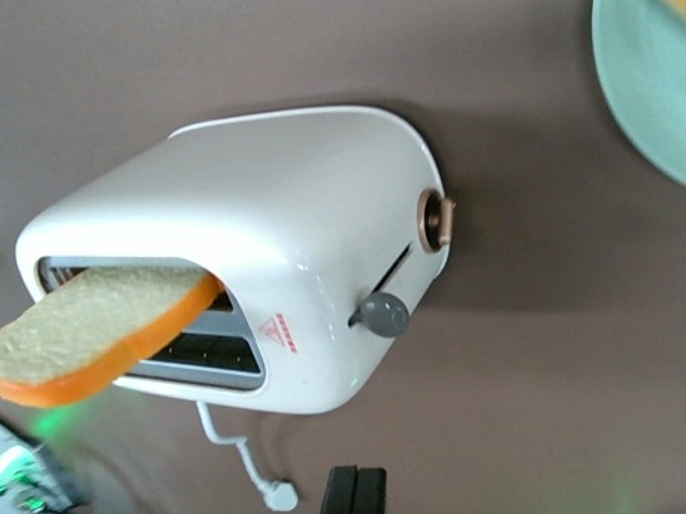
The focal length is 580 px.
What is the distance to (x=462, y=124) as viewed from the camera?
357 millimetres

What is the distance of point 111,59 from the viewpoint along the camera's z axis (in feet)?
1.516

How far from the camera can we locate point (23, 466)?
1027 mm

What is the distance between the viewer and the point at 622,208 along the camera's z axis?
336 millimetres

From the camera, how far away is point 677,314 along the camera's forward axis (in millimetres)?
353

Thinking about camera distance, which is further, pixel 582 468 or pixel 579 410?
pixel 582 468

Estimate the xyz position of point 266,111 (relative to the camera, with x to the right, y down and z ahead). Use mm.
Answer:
(-53, -103, 421)

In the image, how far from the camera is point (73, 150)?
0.539 meters

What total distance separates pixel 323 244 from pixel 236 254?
0.040 m

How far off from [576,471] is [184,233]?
0.382 meters

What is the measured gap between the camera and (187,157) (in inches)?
14.55

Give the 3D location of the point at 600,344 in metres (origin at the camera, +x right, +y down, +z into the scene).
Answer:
(0.183, 0.062, 0.392)

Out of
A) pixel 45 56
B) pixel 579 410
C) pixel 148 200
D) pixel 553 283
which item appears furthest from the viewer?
pixel 45 56

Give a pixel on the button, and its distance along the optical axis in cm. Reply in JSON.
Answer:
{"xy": [383, 317], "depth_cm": 26.9}

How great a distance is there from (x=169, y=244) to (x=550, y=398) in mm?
313

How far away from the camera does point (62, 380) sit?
0.260m

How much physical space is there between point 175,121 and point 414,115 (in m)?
0.200

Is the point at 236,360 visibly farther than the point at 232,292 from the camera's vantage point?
Yes
